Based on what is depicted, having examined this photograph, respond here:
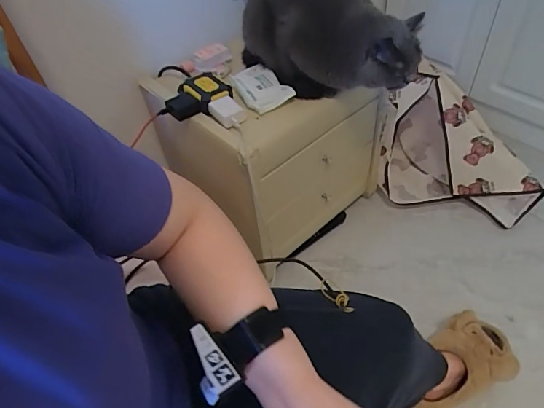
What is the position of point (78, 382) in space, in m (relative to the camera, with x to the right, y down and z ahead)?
(-0.099, 0.091, 0.210)

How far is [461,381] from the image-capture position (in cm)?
86.6

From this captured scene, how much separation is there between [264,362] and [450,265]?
0.954 m

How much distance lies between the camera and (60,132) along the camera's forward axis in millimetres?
253

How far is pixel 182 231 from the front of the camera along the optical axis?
406 millimetres

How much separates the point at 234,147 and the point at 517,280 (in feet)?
2.818

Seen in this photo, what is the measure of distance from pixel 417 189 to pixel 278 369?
1.114 m

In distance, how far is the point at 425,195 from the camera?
4.344 ft

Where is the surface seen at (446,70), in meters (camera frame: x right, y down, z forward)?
(0.604, -0.462, 1.415)

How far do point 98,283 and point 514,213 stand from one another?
1.258 meters

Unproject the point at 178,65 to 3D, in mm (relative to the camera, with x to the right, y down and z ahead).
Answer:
(-225, -334, 986)

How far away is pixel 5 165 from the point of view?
0.210 m

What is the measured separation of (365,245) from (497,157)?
452 millimetres

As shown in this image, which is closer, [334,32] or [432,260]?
[334,32]

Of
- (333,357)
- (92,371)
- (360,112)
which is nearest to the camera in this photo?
(92,371)

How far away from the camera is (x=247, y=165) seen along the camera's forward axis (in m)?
0.788

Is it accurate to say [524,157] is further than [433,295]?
Yes

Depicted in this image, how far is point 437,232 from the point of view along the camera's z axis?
126.3 centimetres

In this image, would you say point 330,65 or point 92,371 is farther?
point 330,65

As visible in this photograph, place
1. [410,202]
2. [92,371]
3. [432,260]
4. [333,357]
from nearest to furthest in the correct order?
[92,371], [333,357], [432,260], [410,202]

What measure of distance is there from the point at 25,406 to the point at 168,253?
22.5 cm

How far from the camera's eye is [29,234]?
21.1 centimetres

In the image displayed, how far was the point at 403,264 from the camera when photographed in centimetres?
118.3
